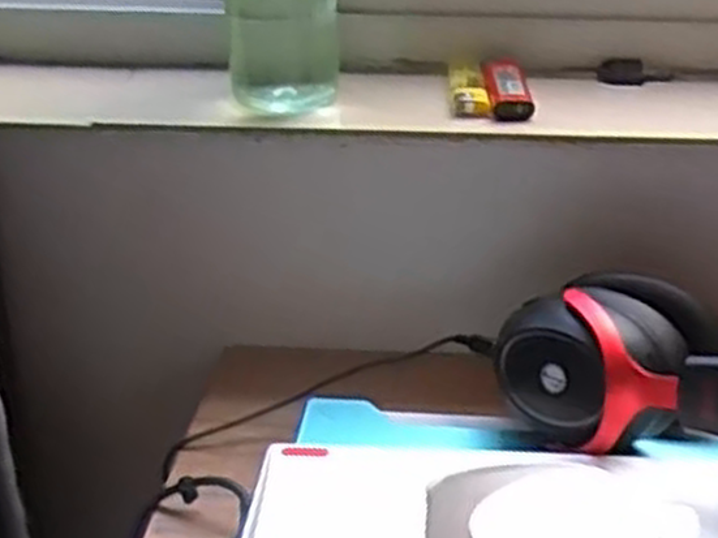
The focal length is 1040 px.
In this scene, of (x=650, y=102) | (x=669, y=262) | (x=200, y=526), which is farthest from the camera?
(x=669, y=262)

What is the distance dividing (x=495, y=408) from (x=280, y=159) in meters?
0.196

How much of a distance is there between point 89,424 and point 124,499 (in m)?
0.056

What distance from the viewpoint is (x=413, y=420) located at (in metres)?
0.596

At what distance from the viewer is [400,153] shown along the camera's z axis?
635mm

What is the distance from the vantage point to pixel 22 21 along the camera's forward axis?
26.02 inches

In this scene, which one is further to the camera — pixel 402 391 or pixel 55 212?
pixel 55 212

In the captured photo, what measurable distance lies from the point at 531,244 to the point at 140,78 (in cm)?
29.7

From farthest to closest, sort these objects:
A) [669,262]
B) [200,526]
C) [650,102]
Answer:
[669,262] → [650,102] → [200,526]

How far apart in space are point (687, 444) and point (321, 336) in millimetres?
258

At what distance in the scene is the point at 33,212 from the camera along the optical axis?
0.673 m

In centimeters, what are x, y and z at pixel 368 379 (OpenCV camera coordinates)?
(0.6, 6.4, 61.3)

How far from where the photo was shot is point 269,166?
63.5cm

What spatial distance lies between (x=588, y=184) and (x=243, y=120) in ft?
0.760

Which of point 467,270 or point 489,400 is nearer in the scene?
point 489,400

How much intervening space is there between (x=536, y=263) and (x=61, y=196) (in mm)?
313

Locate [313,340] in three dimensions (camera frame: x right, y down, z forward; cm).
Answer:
(-3.1, 4.8, 72.1)

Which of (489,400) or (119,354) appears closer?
(489,400)

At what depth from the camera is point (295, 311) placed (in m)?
0.709

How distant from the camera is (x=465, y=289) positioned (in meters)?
0.712

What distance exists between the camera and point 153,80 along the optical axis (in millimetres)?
744

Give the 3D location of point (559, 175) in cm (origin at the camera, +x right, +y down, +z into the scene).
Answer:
(13.2, -6.2, 67.5)

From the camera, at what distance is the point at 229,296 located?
697 mm
